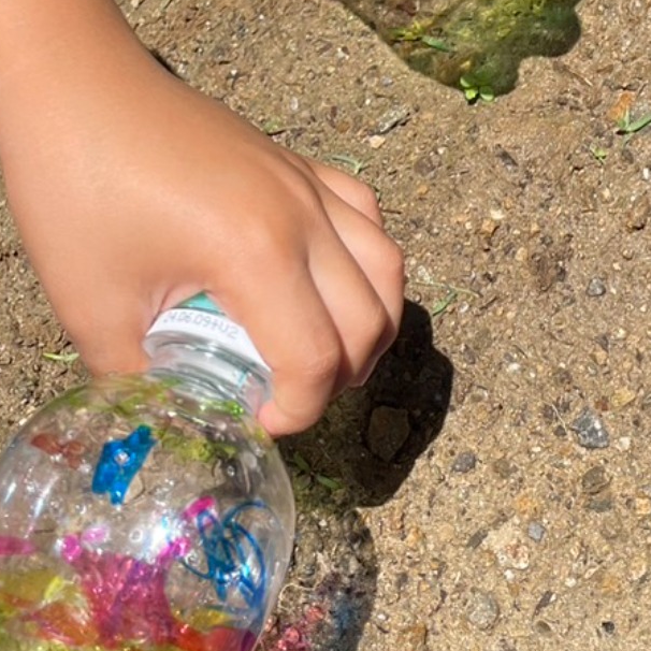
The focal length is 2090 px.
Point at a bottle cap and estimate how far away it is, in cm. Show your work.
Position in the image: (207, 330)
Edges: (160, 313), (268, 362)
Apparent size = sqrt((268 - 160)^2 + (362 - 313)^2) = 119 px
Physical size ≈ 2.8 cm
Distance from the camera = focal length * physical size / apparent size = 2090 * 2.8 / 119 = 49.2 cm
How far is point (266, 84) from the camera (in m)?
0.699
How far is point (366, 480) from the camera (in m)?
0.630
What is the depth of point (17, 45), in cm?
53.5
